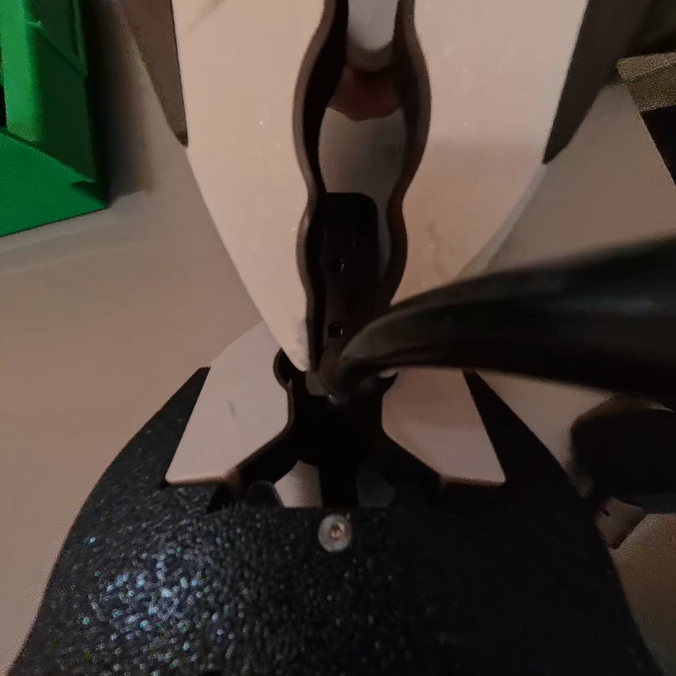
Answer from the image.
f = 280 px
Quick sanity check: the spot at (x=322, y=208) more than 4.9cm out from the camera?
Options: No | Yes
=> Yes
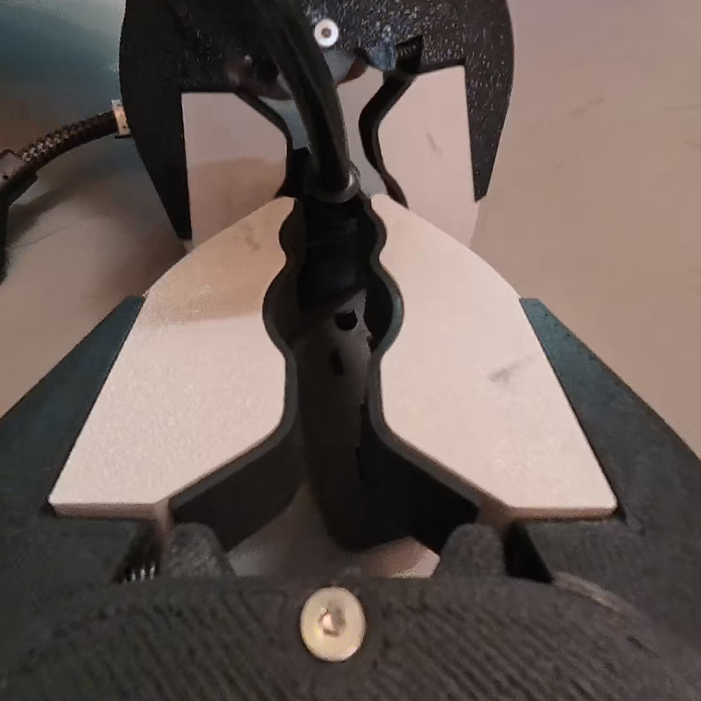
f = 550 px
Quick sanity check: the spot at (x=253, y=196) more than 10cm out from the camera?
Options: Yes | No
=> Yes
